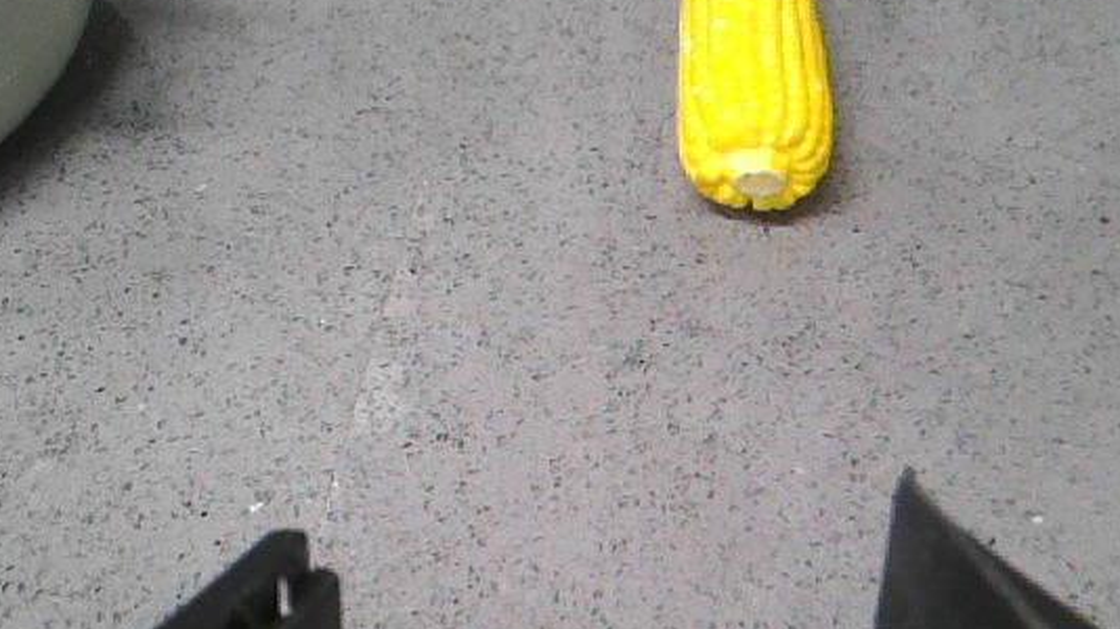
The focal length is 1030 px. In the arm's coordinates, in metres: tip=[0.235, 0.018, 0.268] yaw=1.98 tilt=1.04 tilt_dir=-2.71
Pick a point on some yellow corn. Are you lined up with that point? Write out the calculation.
Yellow corn: pixel (754, 87)
Spot straight below the gripper: below the picture
Offset right in the picture ≈ 0.048 m
Offset up in the picture ≈ 0.220 m
Picture right, in the arm's axes = (cos(yaw), sin(yaw)) = (cos(1.98), sin(1.98)) = (-0.398, 0.917)
Picture up, in the arm's axes = (-sin(yaw), cos(yaw)) = (-0.917, -0.398)
Move = offset right × picture right + offset up × picture up = 0.048 × (-0.398, 0.917) + 0.220 × (-0.917, -0.398) = (-0.221, -0.044) m
Goal = tip + move = (0.235, 0.018) + (-0.221, -0.044) = (0.014, -0.026) m
Length of the move = √((-0.221)² + (-0.044)²) = 0.225 m
Lined up (within 0.02 m)? 0.225 ≥ 0.02, so no
